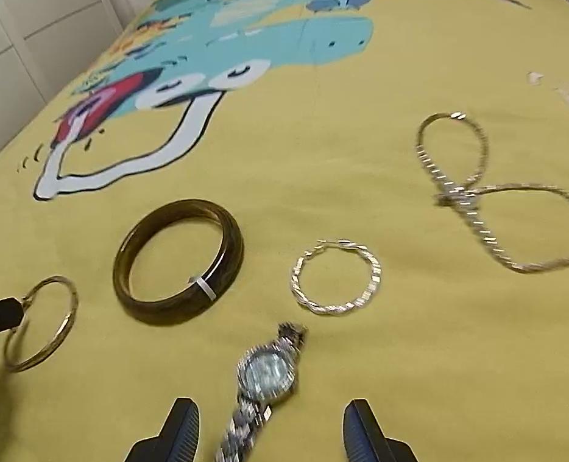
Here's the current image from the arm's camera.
Distance of point (476, 458) from camera < 0.064 meters? (Y/N) N
From where this photo was taken, how far away is point (19, 166) in m? 0.456
What distance separates point (402, 417) from the camera in m? 0.111
Between point (205, 41) and point (19, 166), what's the distance in m? 0.355
how far point (63, 53) from point (109, 318)
In m, please. 1.538
In terms of distance from the camera, by what margin does point (205, 41) exceed point (235, 392) in m? 0.442
what's the gap in depth from point (109, 318) to point (63, 53)
In m, please. 1.043
